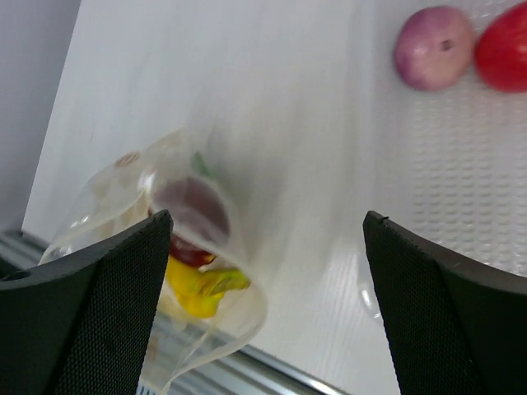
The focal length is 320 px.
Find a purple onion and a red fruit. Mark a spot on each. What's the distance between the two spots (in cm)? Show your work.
Purple onion: pixel (434, 47), depth ≈ 30.6 cm
Red fruit: pixel (502, 45), depth ≈ 28.1 cm
Difference in the image plane ≈ 4.9 cm
Depth difference = 30.6 - 28.1 = 2.5 cm
Distance = √(difference in the image plane² + depth difference²) = √(4.9² + 2.5²) = 5.5 cm
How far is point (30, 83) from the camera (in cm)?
63.3
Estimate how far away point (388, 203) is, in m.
0.372
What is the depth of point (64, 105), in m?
0.632
